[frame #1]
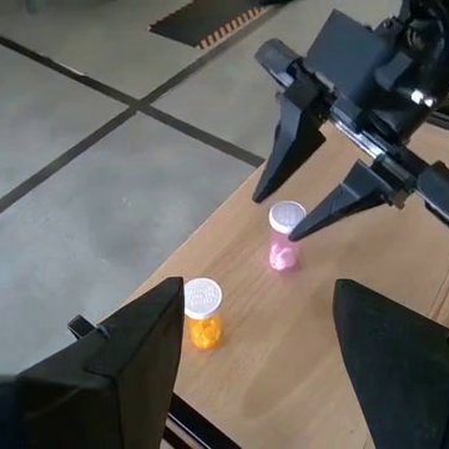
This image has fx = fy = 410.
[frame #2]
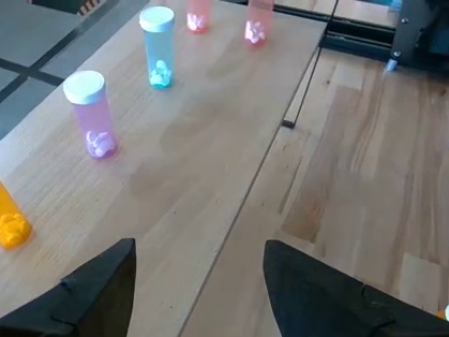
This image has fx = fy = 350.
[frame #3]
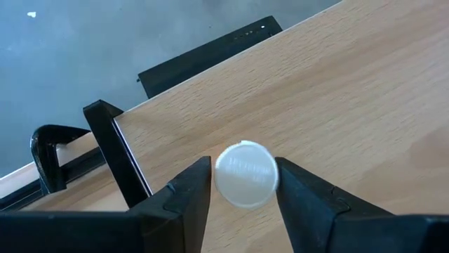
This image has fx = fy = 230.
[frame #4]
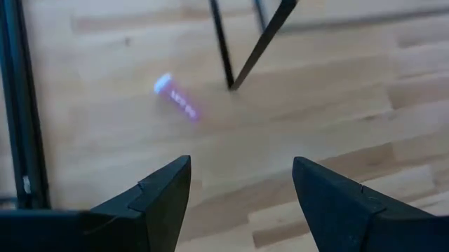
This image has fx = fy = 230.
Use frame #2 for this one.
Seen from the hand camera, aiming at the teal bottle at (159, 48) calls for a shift up.
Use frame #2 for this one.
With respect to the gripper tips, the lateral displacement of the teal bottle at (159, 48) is 2.4 cm to the left.
